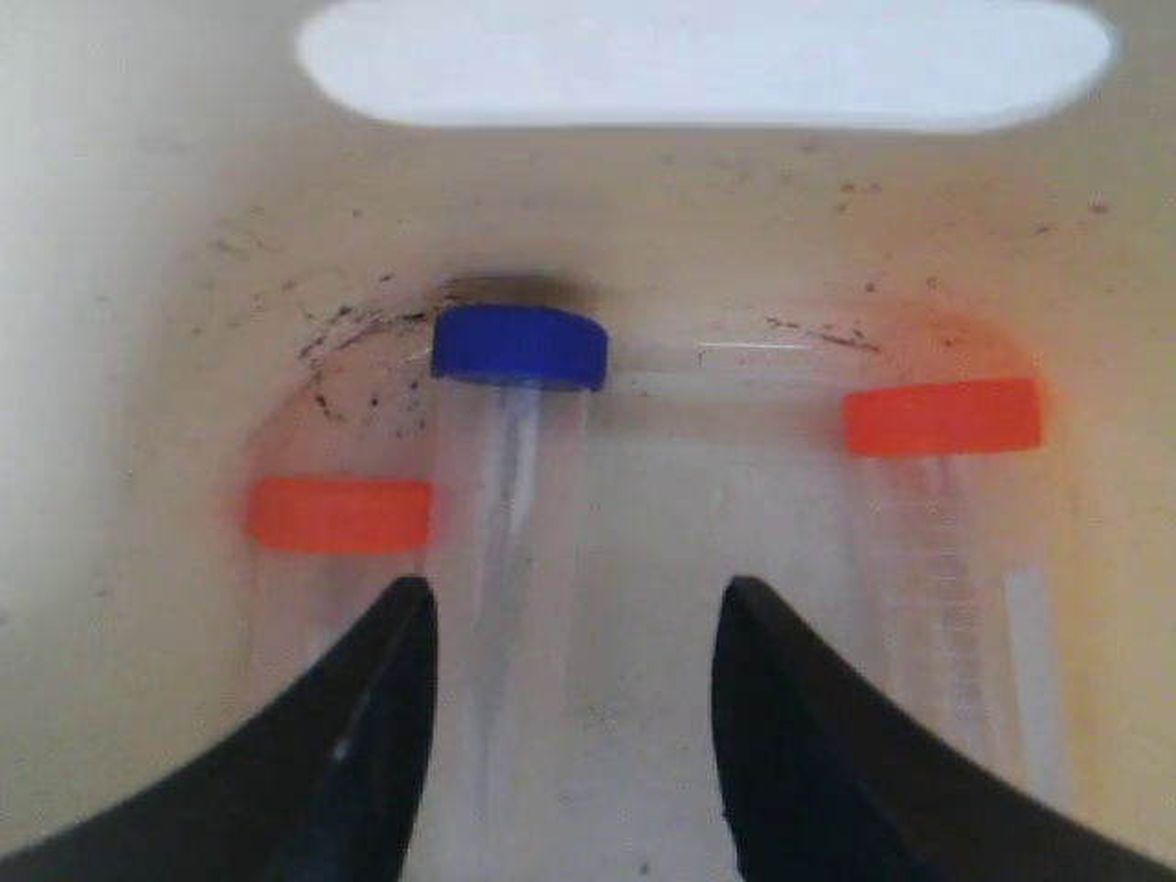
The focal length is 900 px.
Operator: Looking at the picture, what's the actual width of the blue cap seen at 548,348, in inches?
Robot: 0.5 inches
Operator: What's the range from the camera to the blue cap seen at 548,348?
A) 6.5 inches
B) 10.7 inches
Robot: A) 6.5 inches
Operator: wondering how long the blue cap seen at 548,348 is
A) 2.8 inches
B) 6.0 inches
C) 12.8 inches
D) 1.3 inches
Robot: D) 1.3 inches
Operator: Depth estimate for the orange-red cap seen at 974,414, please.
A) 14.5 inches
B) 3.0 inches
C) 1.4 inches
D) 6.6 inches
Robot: D) 6.6 inches
